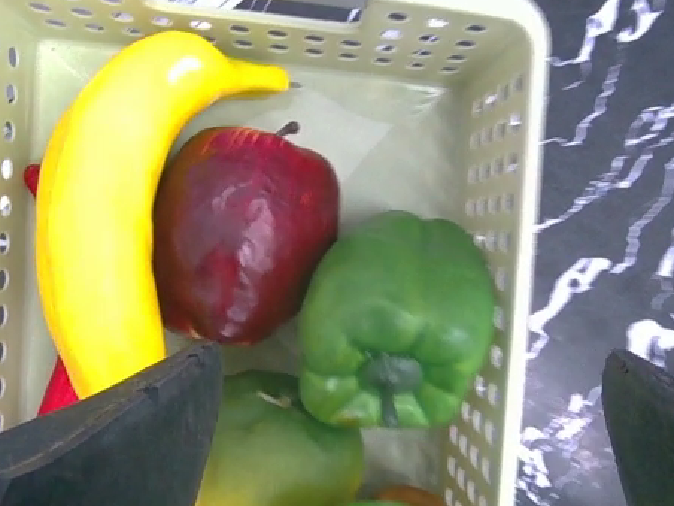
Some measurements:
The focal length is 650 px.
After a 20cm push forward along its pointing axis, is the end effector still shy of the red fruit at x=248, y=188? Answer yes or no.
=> no
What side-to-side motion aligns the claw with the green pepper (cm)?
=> 0.5cm left.
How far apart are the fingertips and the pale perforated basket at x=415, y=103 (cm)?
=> Something like 18.8cm.
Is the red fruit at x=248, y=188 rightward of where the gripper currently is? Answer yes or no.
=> no
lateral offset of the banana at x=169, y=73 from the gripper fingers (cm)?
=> Looks like 8.9cm left.
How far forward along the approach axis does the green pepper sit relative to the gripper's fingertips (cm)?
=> Looks like 5.3cm.
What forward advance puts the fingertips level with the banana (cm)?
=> Approximately 12.7cm.
